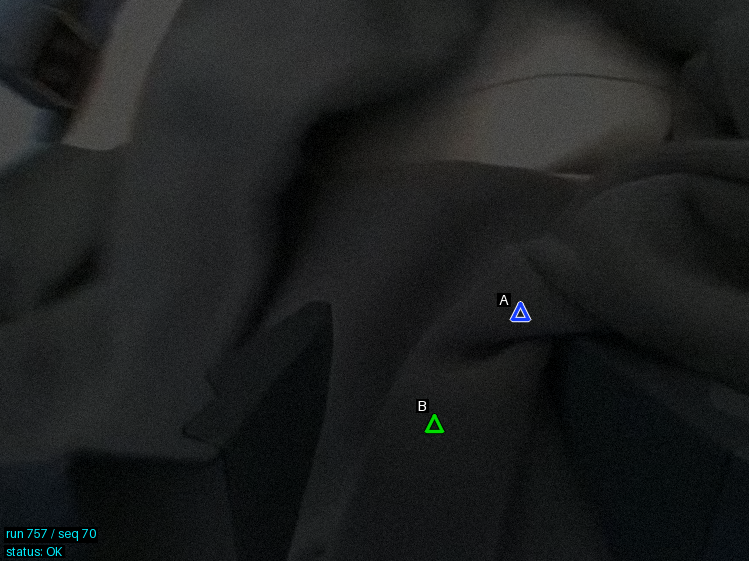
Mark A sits 8.8 cm from the camera.
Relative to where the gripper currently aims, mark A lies 1.1 cm to the right and 1.6 cm up.
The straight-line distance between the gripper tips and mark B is 2.0 cm.
